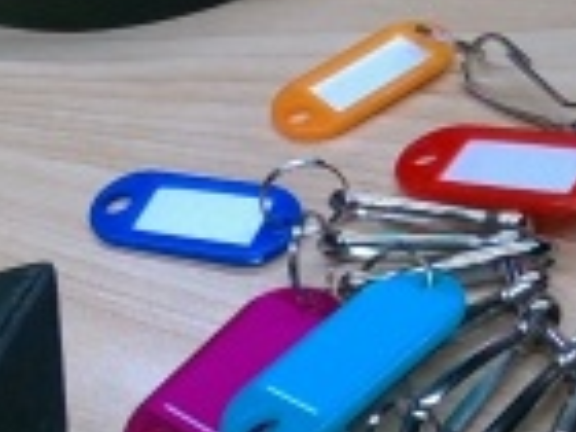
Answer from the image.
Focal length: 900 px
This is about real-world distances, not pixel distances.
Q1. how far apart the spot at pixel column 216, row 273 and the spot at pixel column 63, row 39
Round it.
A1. ~11 centimeters

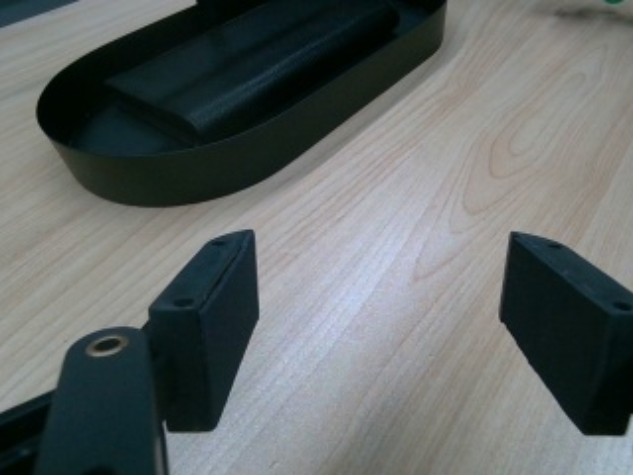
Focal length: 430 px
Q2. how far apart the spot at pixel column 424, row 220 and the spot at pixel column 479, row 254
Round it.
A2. ~3 centimeters

